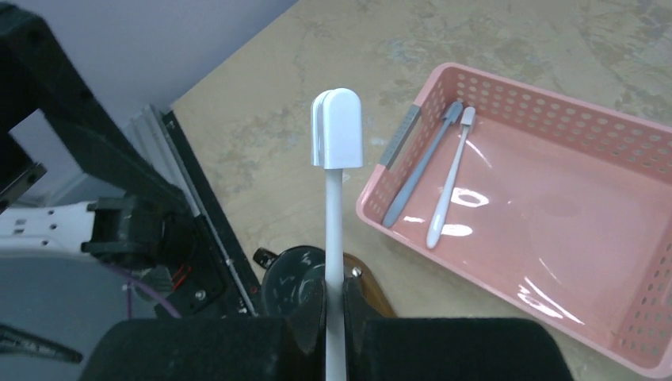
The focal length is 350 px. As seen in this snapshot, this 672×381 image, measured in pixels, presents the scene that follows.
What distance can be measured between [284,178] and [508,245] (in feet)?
1.028

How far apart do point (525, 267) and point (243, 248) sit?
36.9 cm

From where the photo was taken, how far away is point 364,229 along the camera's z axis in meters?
0.454

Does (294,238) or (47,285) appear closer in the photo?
(294,238)

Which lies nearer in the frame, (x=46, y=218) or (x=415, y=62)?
(x=46, y=218)

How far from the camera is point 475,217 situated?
0.413 m

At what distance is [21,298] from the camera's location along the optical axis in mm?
595

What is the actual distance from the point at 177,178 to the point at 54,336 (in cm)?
32.0

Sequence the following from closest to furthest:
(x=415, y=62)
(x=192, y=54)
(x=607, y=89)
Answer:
(x=607, y=89) → (x=415, y=62) → (x=192, y=54)

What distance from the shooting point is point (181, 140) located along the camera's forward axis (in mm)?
605

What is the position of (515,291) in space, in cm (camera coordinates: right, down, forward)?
(19.2, 10.7, 37.9)

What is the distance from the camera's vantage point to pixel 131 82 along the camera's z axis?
59.1cm

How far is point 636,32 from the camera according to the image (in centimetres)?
42.1

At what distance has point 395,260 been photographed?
0.430 metres

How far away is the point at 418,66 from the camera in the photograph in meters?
0.500

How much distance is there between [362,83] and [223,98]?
0.250 m

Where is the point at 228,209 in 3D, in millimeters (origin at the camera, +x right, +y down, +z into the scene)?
(-175, 22, 529)
